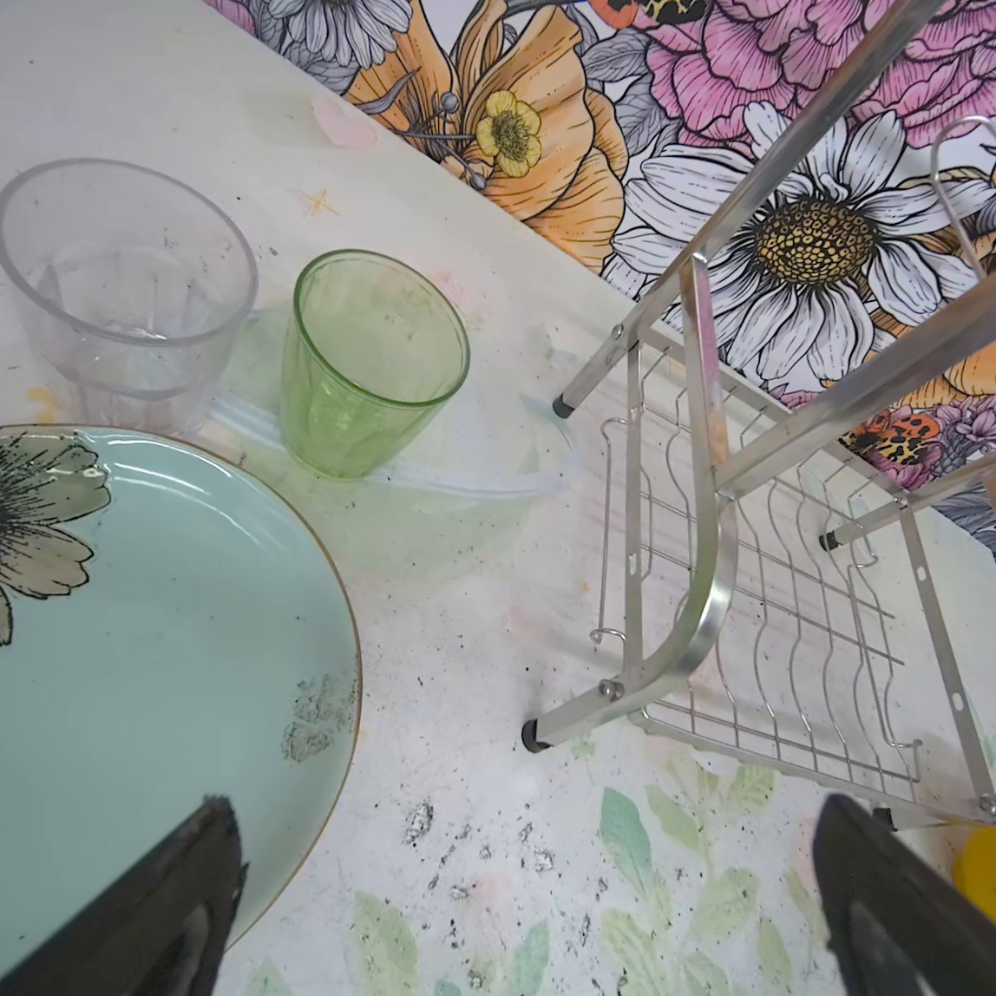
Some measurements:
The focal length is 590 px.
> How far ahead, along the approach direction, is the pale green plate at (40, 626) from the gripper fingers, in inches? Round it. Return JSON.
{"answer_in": 5}
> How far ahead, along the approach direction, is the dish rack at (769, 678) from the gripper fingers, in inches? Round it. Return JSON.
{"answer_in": 11}
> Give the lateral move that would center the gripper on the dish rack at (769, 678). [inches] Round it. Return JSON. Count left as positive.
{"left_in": -7}
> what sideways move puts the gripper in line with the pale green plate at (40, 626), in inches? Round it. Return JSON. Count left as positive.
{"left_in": 7}
